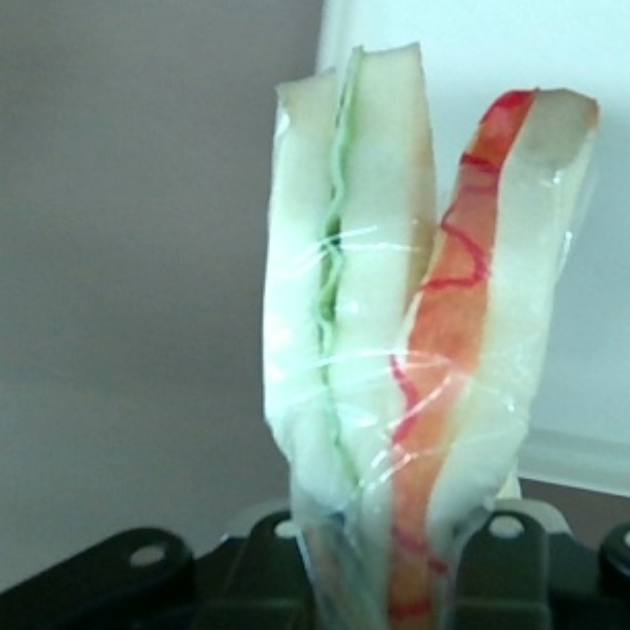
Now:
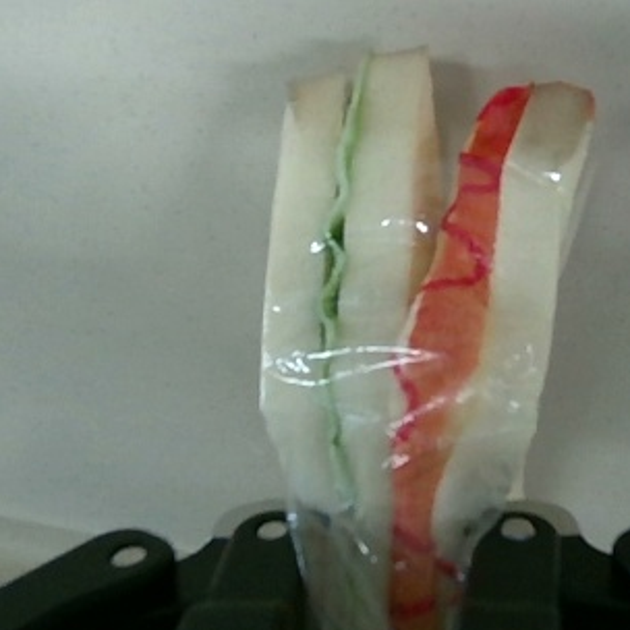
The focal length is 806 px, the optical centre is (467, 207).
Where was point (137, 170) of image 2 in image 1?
[588, 188]
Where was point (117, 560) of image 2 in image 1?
on the gripper
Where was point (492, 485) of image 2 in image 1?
moved
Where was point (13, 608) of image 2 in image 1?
on the gripper
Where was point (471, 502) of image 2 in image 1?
moved
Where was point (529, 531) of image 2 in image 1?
on the gripper
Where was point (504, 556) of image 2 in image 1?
on the gripper
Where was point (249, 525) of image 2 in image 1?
on the gripper
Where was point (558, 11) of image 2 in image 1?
out of view
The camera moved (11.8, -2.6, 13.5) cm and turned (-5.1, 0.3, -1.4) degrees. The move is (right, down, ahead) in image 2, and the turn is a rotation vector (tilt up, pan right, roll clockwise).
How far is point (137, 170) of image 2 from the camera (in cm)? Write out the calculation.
Same point in image 1: (588, 188)
Lens distortion: small
Corrected for the turn = (588, 188) rotated by (5.1, -0.3, 1.4) degrees = (586, 119)
Disparity in x = 586 - 137 = 449 px
Pixels from centre = 586 - 467 = 119 px
Depth = (focal length * move right - pixels from centre * move ahead) / disparity = (806 * 11.8 - 119 * 13.5) / 449 = (9510.8 - 1606.5) / 449 = 7904.3 / 449 = 17.6 cm
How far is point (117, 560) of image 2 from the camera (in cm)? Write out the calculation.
Same point in image 1: it moves with the camera, so can't triangulate
Depth by eye ~ 10.9 cm
